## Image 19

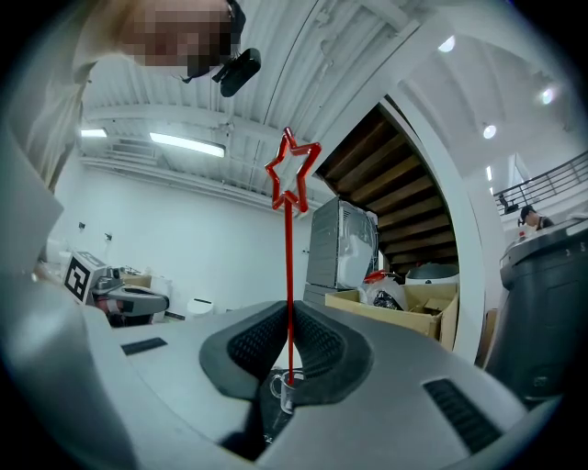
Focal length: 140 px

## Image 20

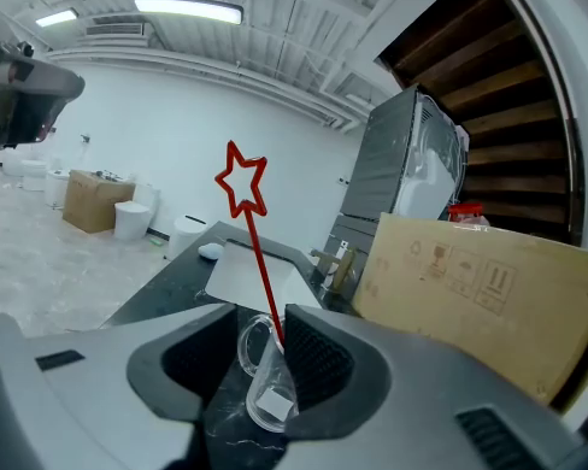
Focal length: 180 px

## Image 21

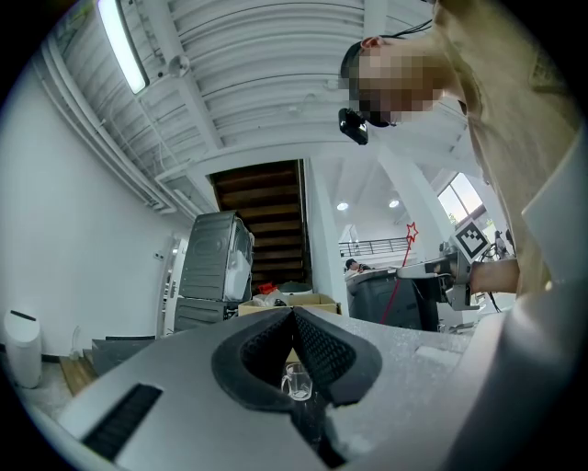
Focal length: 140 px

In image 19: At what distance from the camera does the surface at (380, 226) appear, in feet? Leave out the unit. 6.3
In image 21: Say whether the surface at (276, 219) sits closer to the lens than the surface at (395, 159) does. No.
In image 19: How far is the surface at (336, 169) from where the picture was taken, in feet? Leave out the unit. 6.0
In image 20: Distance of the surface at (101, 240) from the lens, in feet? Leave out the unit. 4.6
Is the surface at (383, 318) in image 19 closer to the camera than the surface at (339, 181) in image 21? Yes.
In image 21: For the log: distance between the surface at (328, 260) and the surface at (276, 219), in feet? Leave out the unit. 4.6
